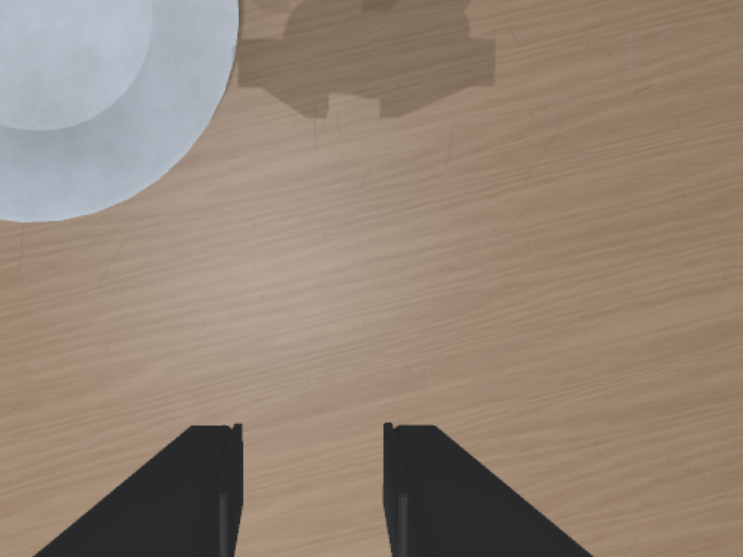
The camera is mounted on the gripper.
- Exercise: find the lateral displacement from the fingertips to the plate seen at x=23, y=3. (Unit: millimeters)
= 134 left
- Along the approach axis only, how far from the fingertips to the plate? (Unit: millimeters)
= 264
